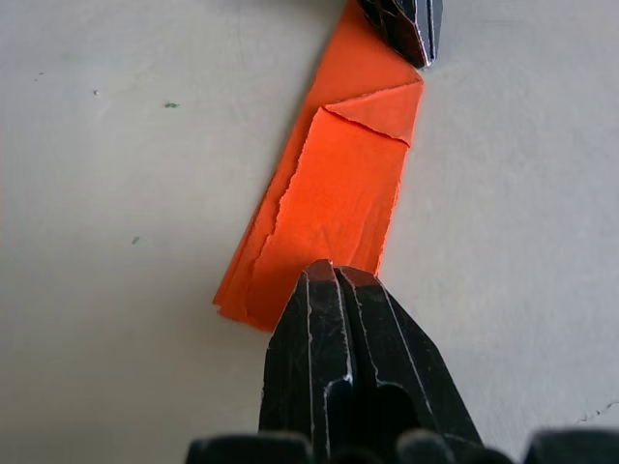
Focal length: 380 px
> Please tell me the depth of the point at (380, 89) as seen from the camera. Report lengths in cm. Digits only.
14
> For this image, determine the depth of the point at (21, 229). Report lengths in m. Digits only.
0.10
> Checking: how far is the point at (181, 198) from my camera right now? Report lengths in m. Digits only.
0.12
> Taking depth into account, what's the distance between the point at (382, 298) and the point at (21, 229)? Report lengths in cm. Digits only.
10
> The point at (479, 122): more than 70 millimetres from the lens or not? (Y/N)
Y.
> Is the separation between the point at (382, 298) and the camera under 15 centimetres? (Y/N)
Y.
